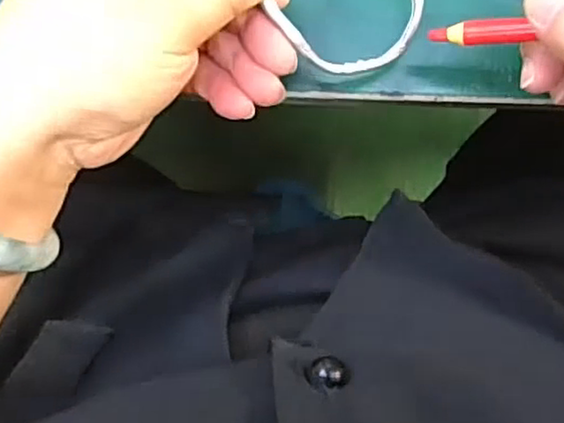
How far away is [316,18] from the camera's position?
0.266 m

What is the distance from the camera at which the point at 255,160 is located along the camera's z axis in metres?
0.889

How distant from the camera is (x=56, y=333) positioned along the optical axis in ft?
1.020

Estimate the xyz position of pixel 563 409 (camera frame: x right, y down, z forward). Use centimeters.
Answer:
(8.4, 5.9, 18.1)

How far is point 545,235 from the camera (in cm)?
41.2

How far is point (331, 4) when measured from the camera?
0.266m

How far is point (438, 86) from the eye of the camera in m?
0.264

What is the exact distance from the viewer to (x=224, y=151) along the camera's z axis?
0.877 m

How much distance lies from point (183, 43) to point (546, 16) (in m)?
0.117

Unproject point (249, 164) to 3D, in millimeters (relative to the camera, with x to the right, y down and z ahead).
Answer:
(-37, -65, 888)

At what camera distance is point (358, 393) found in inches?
7.19

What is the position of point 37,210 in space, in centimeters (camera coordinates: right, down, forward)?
(-7.8, -0.1, 23.4)

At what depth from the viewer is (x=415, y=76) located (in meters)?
0.267
